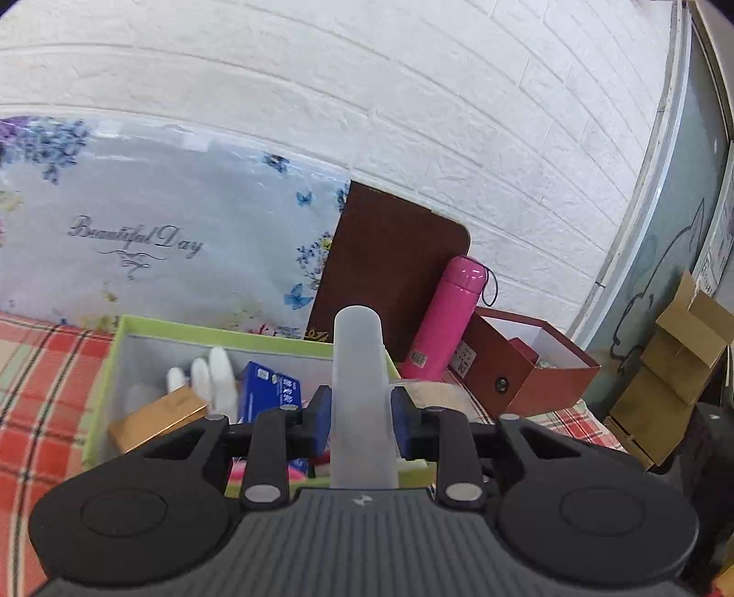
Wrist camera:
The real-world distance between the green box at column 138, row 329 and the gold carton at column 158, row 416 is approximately 10 cm.
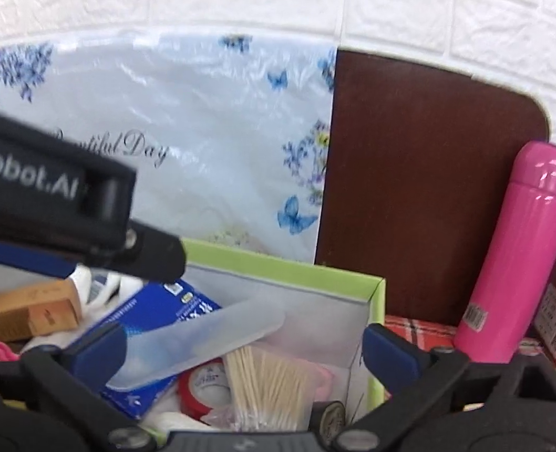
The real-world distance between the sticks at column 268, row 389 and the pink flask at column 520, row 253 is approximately 23 cm.
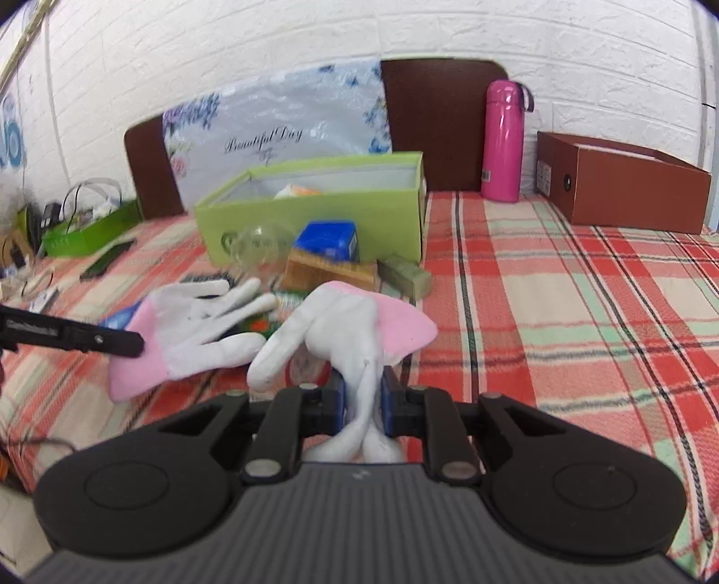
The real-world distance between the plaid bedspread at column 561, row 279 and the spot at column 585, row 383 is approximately 15 cm.
